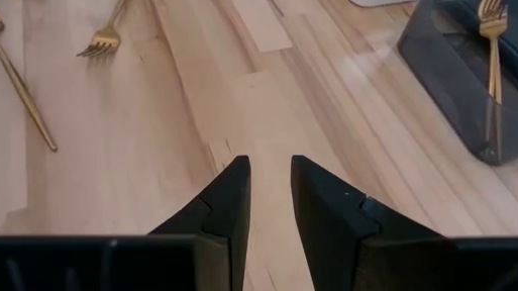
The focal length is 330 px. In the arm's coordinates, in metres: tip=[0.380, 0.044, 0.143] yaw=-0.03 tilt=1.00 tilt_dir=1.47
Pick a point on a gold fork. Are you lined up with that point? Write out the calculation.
Gold fork: at (492, 9)
Going straight down, the gripper lands at: (235, 267)
Error right in the picture ≈ 0.282 m
Error up in the picture ≈ 0.265 m
Picture right, in the arm's axes = (cos(yaw), sin(yaw)) = (cos(-0.03), sin(-0.03)) = (1.000, -0.030)
Picture up, in the arm's axes = (-sin(yaw), cos(yaw)) = (0.030, 1.000)
Move = error right · picture right + error up · picture up = 0.282 · (1.000, -0.030) + 0.265 · (0.030, 1.000) = (0.290, 0.257) m
New position = tip + move = (0.380, 0.044) + (0.290, 0.257) = (0.670, 0.301) m
Length of the move = √(0.290² + 0.257²) = 0.387 m
Lined up (within 0.02 m)? 0.387 ≥ 0.02, so no
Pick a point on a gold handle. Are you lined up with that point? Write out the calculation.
Gold handle: at (18, 83)
Going straight down, the gripper lands at: (235, 267)
Error right in the picture ≈ -0.199 m
Error up in the picture ≈ 0.143 m
Picture right, in the arm's axes = (cos(yaw), sin(yaw)) = (cos(-0.03), sin(-0.03)) = (1.000, -0.030)
Picture up, in the arm's axes = (-sin(yaw), cos(yaw)) = (0.030, 1.000)
Move = error right · picture right + error up · picture up = -0.199 · (1.000, -0.030) + 0.143 · (0.030, 1.000) = (-0.195, 0.149) m
New position = tip + move = (0.380, 0.044) + (-0.195, 0.149) = (0.185, 0.193) m
Length of the move = √((-0.195)² + 0.149²) = 0.245 m
Lined up (within 0.02 m)? 0.245 ≥ 0.02, so no
